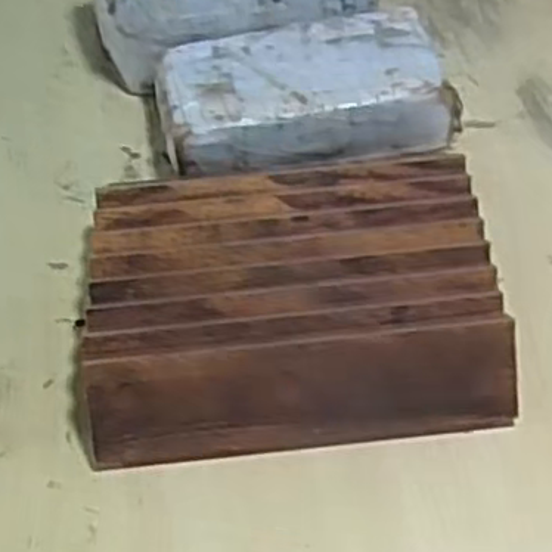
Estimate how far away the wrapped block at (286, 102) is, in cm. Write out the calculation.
Edges: (159, 117), (444, 77)
Actual span ≈ 21.4 cm
Apparent span = √((444 − 159)² + (117 − 77)²) = 288 px
Focal length ≈ 950 px
Depth = focal length × actual span / apparent span = 950 × 21.4 / 288 = 70.6 cm
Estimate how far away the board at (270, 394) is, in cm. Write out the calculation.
Edges: (85, 417), (514, 371)
Actual span ≈ 25.1 cm
Apparent span = √((514 − 85)² + (417 − 371)²) = 431 px
Depth = focal length × actual span / apparent span = 950 × 25.1 / 431 = 55.3 cm
